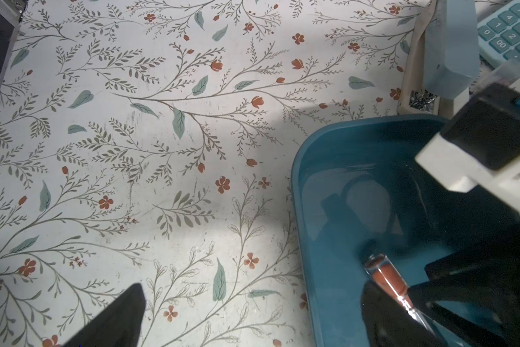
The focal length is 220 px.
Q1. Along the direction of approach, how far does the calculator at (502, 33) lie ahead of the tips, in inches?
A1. Approx. 10.1 in.

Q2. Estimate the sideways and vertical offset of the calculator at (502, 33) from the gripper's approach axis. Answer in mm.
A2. It's 318 mm right and 106 mm up.

